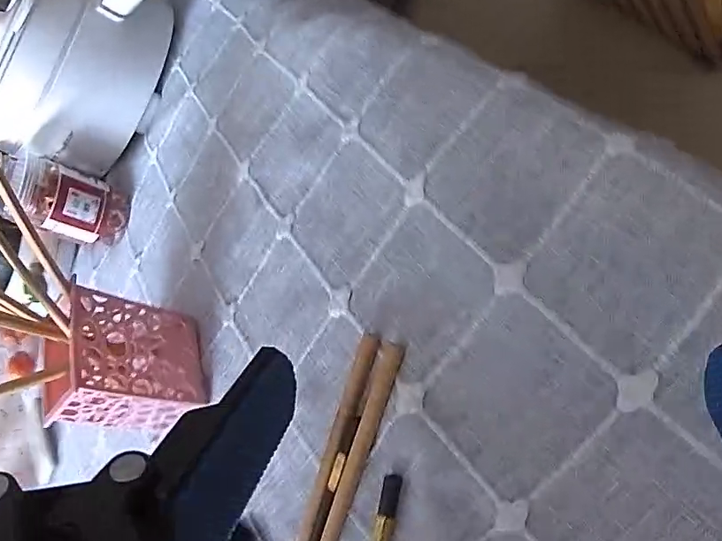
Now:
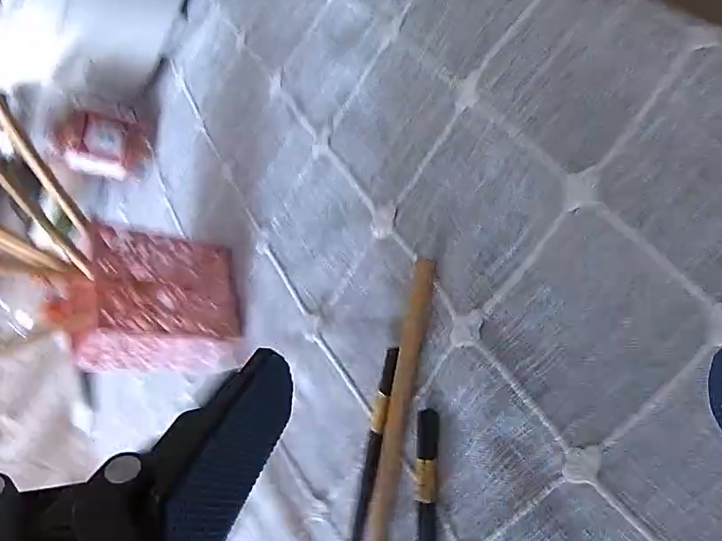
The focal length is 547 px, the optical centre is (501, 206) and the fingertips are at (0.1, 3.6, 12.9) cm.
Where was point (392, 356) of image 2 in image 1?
[345, 422]
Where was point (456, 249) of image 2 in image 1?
[401, 327]
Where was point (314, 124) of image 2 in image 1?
[278, 210]
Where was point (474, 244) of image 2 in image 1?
[417, 324]
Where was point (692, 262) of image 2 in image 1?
[602, 339]
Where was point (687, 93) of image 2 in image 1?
[603, 193]
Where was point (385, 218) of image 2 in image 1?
[340, 300]
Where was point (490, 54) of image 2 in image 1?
[436, 156]
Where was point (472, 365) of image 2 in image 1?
[415, 430]
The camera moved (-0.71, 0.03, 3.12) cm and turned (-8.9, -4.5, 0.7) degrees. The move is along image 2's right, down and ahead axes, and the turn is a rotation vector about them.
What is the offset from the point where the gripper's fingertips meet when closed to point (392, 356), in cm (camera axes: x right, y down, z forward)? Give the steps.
Match in image 1: (345, 422)
Lens distortion: too large to triangulate
Depth ≈ 22.9 cm
Right of the camera ≈ -4.8 cm
Down from the camera ≈ 6.5 cm
Offset = (right, down, depth) − fingertips = (-4.8, 6.5, 22.9) − (0.1, 3.6, 12.9) = (-4.9, 2.9, 10.0) cm
Is that point where the fingertips would close? no
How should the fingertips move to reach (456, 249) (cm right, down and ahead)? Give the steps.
Match in image 1: (401, 327)
Lens distortion: small
Corrected for the turn = (401, 327) rotated by (8.9, 4.5, -0.7) degrees = (448, 240)
Parallax in y = 240 − 249 = -9 px, too small to triangulate
Depth ≈ 22.3 cm
Right of the camera = (x − centre x) × depth / focal length = (456 − 501) × 22.3 / 547 = -1.8 cm
Down from the camera = (y − centre y) × depth / focal length = (249 − 206) × 22.3 / 547 = 1.8 cm
Offset = (right, down, depth) − fingertips = (-1.8, 1.8, 22.3) − (0.1, 3.6, 12.9) = (-1.9, -1.8, 9.4) cm
Is that point where the fingertips would close? no
